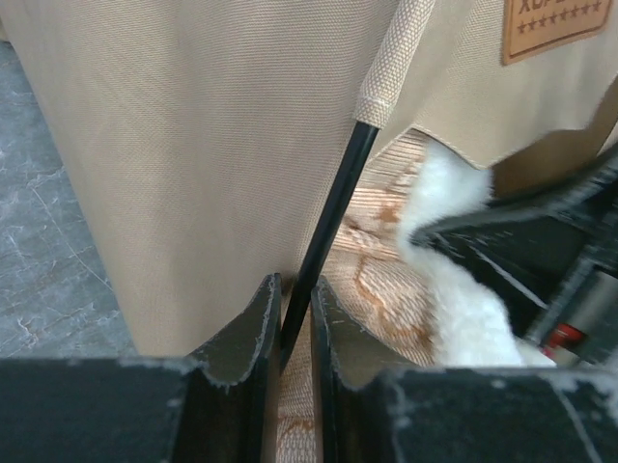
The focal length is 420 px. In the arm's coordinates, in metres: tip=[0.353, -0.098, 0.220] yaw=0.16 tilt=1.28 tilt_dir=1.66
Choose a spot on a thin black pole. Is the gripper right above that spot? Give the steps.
Thin black pole: pixel (362, 139)
Going straight down, the gripper lands at: (297, 284)
Offset right in the picture ~ 0.005 m
Offset up in the picture ~ 0.026 m
Picture right, in the arm's axes = (cos(yaw), sin(yaw)) = (cos(0.16), sin(0.16)) = (0.987, 0.159)
Picture up, in the arm's axes = (-sin(yaw), cos(yaw)) = (-0.159, 0.987)
Move = offset right * picture right + offset up * picture up = 0.005 * (0.987, 0.159) + 0.026 * (-0.159, 0.987) = (0.001, 0.026) m
New position = tip + move = (0.353, -0.098) + (0.001, 0.026) = (0.354, -0.072) m
Distance to move = sqrt(0.001**2 + 0.026**2) = 0.026 m
Lined up (within 0.02 m)? 0.026 >= 0.02, so no
